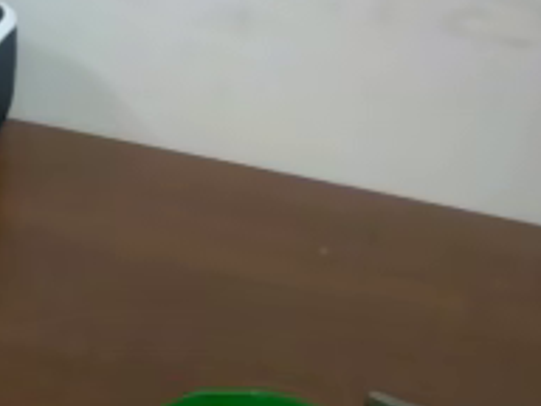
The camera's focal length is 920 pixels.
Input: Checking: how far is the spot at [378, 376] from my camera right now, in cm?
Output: 44.9 cm, roughly.
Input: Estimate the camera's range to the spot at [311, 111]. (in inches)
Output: About 24.8 in from the camera.
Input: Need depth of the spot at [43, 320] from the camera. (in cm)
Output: Maybe 43.2 cm.
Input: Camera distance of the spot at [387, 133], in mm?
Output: Maybe 631 mm.
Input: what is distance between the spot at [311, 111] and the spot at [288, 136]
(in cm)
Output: Approximately 2.4 cm.
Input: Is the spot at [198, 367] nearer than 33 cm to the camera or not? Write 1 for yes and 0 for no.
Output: 0
